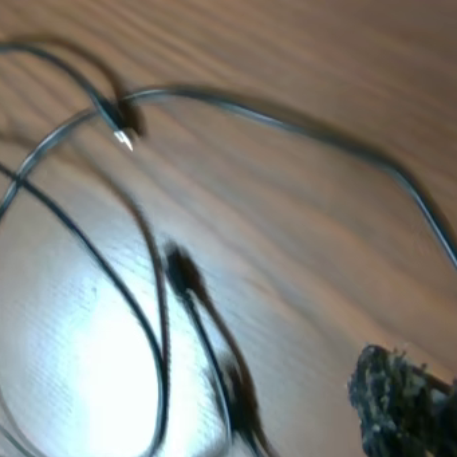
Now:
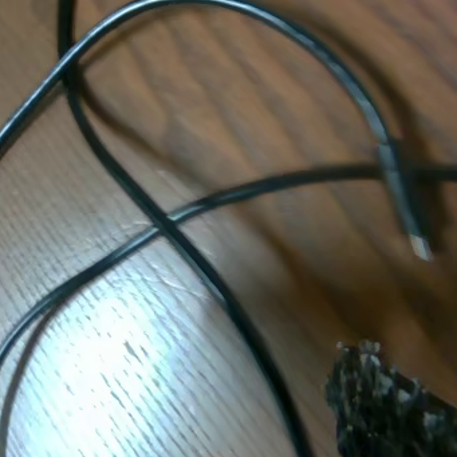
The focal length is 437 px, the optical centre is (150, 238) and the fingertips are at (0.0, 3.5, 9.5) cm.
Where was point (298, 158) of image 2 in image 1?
[69, 114]
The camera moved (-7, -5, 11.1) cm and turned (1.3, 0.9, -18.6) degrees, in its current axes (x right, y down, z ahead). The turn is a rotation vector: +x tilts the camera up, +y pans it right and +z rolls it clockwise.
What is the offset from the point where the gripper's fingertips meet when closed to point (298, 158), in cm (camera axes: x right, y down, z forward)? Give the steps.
In image 1: (69, 114)
Lens distortion: small
With the camera's turn undone = (69, 114) rotated by (-1.3, -0.9, 18.6) degrees = (105, 104)
Disparity in x = 105 - 298 = -193 px
Pixels from centre = 105 - 150 = -45 px
Depth = (focal length · move right - pixels from centre · move ahead) / disparity = (437 · (-7) - (-45) · 11.1) / (-193) = (-3059 - (-499.5)) / (-193) = -2559.5 / (-193) = 13.3 cm
Right of the camera = (x - centre x) · depth / focal length = (298 - 150) · 13.3 / 437 = 4.5 cm
Down from the camera = (y - centre y) · depth / focal length = (158 - 238) · 13.3 / 437 = -2.4 cm
Offset = (right, down, depth) - fingertips = (4.5, -2.4, 13.3) - (0.0, 3.5, 9.5) = (4.5, -5.9, 3.8) cm
Between the fingers? no
